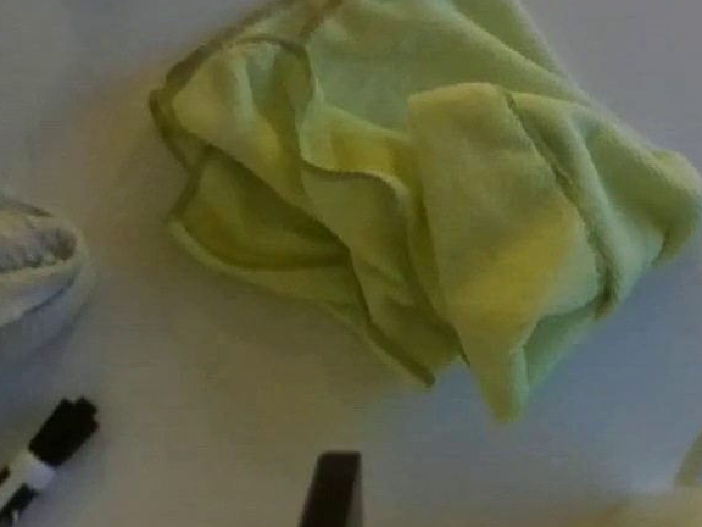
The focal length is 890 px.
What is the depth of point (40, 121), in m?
0.375
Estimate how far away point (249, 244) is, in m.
0.372
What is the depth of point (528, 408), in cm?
40.5
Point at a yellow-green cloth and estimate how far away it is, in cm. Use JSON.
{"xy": [423, 190], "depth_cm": 34.9}
